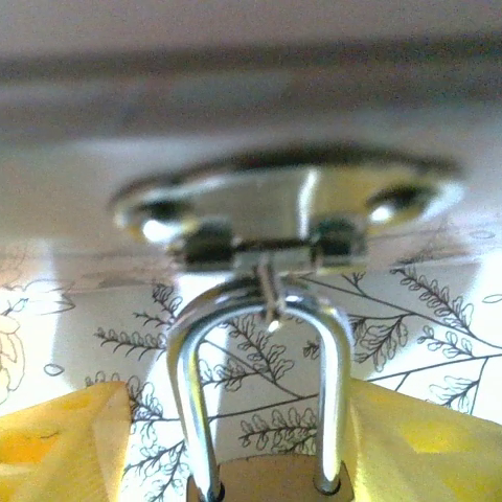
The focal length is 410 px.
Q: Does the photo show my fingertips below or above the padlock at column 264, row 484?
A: above
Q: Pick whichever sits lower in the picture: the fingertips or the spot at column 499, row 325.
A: the fingertips
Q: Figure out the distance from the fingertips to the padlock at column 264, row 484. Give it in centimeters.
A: 1.9cm
